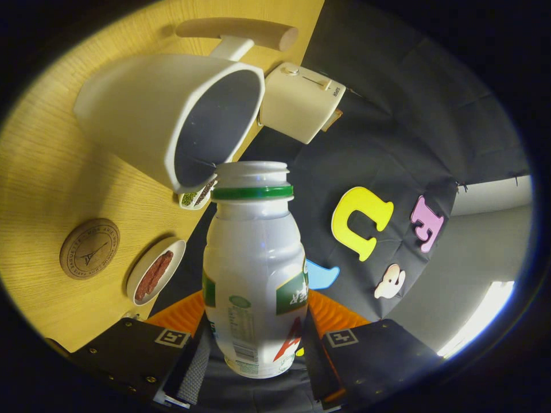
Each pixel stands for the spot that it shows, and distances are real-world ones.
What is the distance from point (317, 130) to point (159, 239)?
0.46m

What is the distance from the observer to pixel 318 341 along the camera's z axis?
0.223 ft

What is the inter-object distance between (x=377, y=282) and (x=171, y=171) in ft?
3.64

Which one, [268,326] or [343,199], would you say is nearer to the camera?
[268,326]

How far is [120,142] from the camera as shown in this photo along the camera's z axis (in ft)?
0.19

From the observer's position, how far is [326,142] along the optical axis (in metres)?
0.79

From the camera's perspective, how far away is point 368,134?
83.9cm

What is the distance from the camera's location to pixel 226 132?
11.8 centimetres

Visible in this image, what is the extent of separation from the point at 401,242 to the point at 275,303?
1.09 metres

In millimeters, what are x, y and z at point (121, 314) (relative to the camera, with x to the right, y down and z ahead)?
(-342, 280, 243)

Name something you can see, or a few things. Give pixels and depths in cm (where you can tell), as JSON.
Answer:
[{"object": "wooden handle", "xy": [239, 30]}, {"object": "bottle", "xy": [255, 269], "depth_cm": 7.5}, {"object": "coaster", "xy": [89, 249]}, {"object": "cream toaster", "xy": [302, 102], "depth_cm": 33.7}, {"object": "small dish", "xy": [155, 278], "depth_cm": 31.3}, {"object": "counter", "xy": [44, 172]}]

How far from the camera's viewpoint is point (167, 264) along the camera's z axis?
35.5cm

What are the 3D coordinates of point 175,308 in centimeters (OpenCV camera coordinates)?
(-6.1, 7.3, 8.8)

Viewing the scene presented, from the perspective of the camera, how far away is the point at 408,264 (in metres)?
0.90

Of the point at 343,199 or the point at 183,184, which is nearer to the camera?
the point at 183,184

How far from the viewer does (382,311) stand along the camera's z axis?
0.87 meters

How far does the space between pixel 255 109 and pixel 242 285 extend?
12.1 cm
